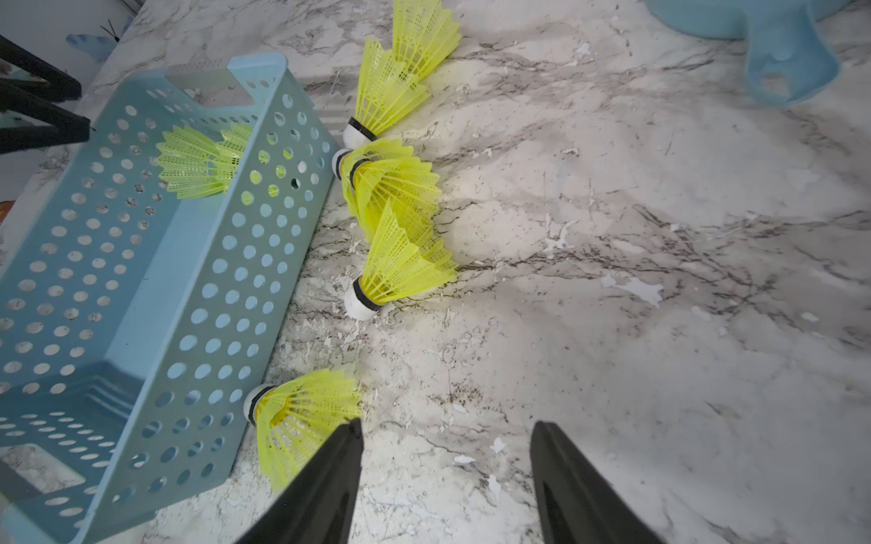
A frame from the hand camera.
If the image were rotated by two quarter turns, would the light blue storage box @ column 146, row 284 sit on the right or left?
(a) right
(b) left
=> a
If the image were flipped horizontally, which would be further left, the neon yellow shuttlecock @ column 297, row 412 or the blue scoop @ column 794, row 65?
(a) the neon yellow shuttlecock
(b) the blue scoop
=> b
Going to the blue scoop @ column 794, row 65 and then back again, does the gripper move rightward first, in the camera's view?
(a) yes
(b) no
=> a
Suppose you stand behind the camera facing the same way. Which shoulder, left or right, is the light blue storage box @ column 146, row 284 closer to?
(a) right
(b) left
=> b
